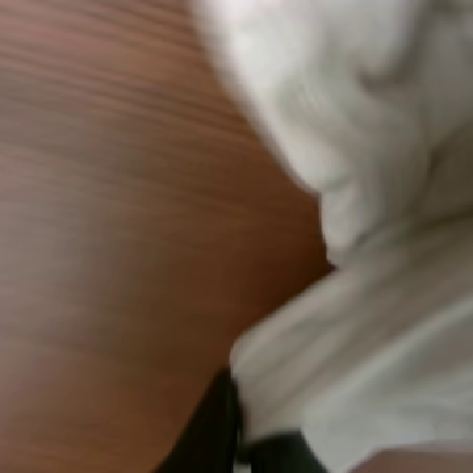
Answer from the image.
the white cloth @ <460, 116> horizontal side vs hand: Right
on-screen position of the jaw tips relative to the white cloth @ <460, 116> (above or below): Below
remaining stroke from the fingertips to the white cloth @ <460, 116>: 3cm
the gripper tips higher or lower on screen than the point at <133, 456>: Higher
